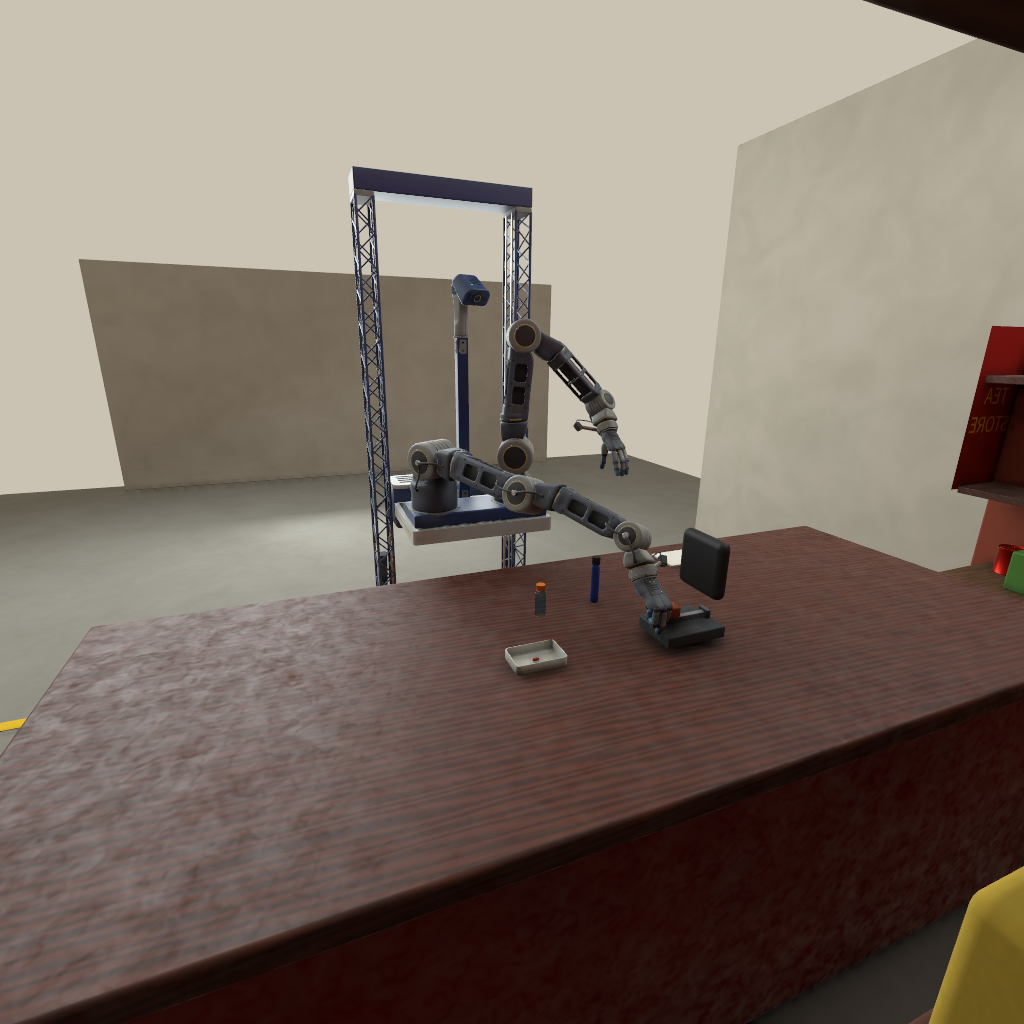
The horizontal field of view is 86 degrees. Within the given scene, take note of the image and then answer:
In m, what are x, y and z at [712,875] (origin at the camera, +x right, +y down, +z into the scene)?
(0.374, 0.677, 1.013)

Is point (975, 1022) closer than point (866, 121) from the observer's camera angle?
Yes

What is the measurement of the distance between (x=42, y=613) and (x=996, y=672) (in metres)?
4.143

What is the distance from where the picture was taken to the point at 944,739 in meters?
1.192

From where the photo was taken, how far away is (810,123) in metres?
3.220

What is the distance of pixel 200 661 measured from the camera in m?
1.188

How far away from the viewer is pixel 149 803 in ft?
2.689

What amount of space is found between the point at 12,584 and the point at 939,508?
5377 mm

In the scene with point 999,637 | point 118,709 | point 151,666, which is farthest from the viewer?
point 999,637

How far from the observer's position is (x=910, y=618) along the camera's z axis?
1410 millimetres

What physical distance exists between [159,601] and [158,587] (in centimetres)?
23.1

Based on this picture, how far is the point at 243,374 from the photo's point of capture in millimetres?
5730

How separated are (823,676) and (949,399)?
231.3 cm

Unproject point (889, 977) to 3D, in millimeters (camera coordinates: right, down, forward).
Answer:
(915, 1128, 1317)

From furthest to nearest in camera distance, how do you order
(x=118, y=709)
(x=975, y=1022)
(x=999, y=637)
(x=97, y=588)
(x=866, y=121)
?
1. (x=97, y=588)
2. (x=866, y=121)
3. (x=999, y=637)
4. (x=118, y=709)
5. (x=975, y=1022)

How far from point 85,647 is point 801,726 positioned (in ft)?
5.007

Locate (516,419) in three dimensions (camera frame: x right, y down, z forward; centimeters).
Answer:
(1.4, -28.5, 167.4)

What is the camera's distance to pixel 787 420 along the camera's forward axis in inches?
140.71

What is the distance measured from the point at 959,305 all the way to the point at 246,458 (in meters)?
6.080

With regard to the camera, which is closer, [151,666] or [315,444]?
[151,666]

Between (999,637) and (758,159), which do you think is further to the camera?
(758,159)

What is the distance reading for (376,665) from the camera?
118.0 cm

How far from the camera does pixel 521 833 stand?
775mm
